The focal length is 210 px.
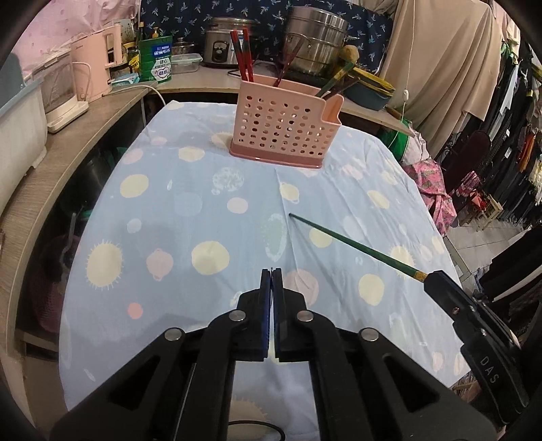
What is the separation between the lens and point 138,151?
32.7cm

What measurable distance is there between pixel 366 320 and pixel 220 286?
19.2 centimetres

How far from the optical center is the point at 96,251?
20.5 centimetres

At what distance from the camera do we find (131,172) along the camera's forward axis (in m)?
0.29

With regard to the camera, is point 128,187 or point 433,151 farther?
point 433,151

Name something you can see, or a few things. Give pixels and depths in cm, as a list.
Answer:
- pink perforated utensil basket (284,132): 33.7 cm
- wooden counter (203,81): 59.4 cm

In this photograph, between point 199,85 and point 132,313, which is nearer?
point 132,313

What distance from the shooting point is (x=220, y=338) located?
0.210 ft

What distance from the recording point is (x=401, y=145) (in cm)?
86.3

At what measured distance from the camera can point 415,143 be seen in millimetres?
867

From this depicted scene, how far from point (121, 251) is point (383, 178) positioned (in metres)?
0.54

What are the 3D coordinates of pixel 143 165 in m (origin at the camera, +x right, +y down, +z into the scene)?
(-0.225, -0.096, 0.309)

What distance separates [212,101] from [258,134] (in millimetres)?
410

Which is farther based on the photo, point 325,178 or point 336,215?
point 325,178

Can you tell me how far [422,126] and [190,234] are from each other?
1.56m

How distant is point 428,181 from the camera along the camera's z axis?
0.83 meters

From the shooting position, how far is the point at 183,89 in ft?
1.79

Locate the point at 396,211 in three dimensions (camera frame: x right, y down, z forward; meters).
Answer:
(0.256, -0.019, 0.374)
